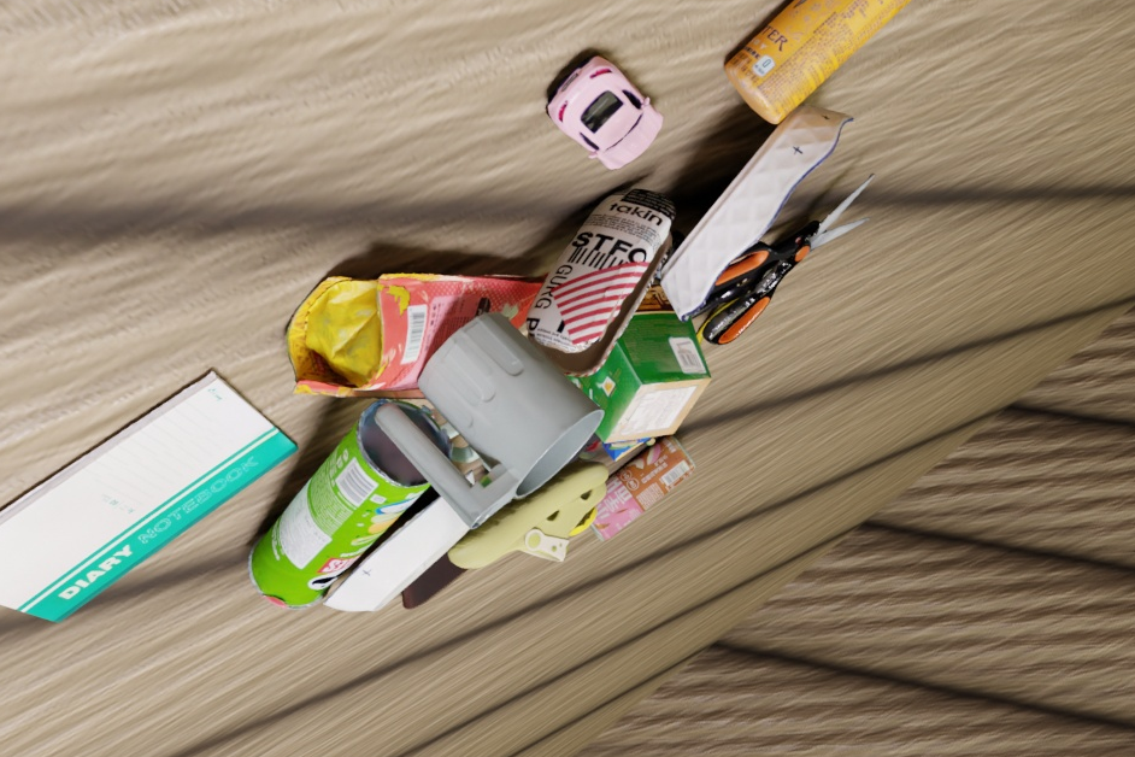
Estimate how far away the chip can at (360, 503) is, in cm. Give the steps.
Opposite edges: (427, 413), (272, 601)
True size across the view ≈ 18.2 cm
Size in the image = sqrt((427 - 272)^2 + (601 - 413)^2) = 244 px
Focal length ≈ 1110 px
Distance = focal length * true size / size in the image = 1110 * 18.2 / 244 = 82.8 cm
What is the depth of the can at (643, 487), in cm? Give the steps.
Opposite edges: (593, 529), (689, 456)
True size across the view ≈ 14.7 cm
Size in the image = sqrt((689 - 593)^2 + (529 - 456)^2) = 121 px
Distance = focal length * true size / size in the image = 1110 * 14.7 / 121 = 134.9 cm
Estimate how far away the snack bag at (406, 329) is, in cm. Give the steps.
Opposite edges: (287, 326), (523, 326)
True size across the view ≈ 16.8 cm
Size in the image = 523 - 287 = 236 px
Distance = focal length * true size / size in the image = 1110 * 16.8 / 236 = 79.0 cm
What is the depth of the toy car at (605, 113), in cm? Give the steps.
Opposite edges: (566, 75), (644, 152)
True size across the view ≈ 7.3 cm
Size in the image = sqrt((644 - 566)^2 + (152 - 75)^2) = 110 px
Distance = focal length * true size / size in the image = 1110 * 7.3 / 110 = 73.7 cm
